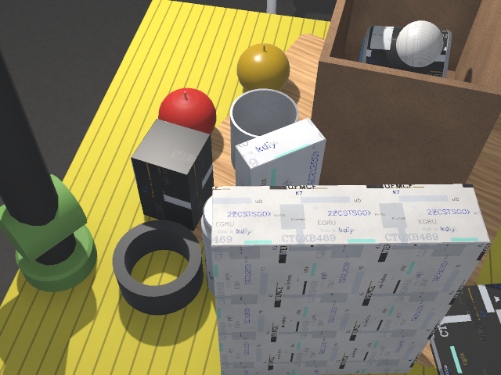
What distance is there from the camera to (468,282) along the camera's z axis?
728mm

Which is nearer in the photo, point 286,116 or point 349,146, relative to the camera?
point 349,146

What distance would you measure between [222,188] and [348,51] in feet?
1.943

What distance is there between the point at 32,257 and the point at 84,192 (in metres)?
0.178

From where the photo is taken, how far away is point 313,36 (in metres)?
1.011

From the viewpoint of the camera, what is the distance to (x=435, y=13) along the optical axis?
0.886 meters

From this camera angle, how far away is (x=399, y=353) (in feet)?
2.002

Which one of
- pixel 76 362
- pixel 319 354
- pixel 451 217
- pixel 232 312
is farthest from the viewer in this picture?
pixel 76 362

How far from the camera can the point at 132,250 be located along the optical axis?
715 mm

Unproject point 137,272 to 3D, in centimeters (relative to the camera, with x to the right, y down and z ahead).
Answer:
(-14.0, 10.5, 73.2)

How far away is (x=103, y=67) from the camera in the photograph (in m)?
1.908

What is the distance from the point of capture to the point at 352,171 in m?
0.769

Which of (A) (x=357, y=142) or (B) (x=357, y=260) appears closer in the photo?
(B) (x=357, y=260)

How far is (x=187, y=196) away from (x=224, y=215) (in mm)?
263

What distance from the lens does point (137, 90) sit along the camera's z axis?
3.040 feet

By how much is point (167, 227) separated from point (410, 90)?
0.322m

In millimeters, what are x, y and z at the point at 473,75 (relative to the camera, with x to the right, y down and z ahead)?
(296, -149, 786)
